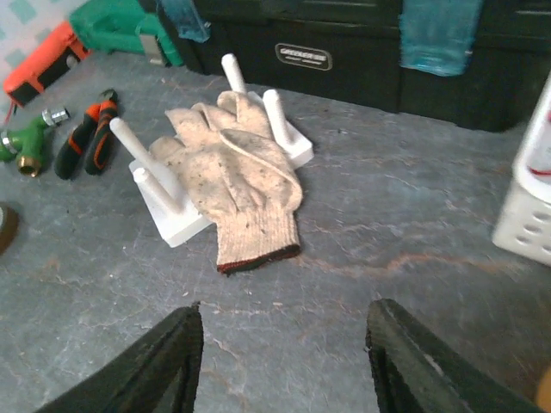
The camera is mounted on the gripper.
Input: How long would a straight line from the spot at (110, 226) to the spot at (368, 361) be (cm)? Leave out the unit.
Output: 26.2
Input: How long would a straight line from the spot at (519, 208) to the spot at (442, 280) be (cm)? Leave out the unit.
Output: 6.9
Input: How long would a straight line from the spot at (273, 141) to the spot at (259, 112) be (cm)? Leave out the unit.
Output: 4.2
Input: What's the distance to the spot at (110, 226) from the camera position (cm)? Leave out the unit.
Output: 32.8
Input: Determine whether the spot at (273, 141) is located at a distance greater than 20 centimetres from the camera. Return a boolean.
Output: true
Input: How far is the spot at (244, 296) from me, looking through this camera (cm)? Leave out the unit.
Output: 25.6
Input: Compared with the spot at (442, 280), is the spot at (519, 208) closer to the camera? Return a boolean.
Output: true
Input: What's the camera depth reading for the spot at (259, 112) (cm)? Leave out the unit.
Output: 33.3
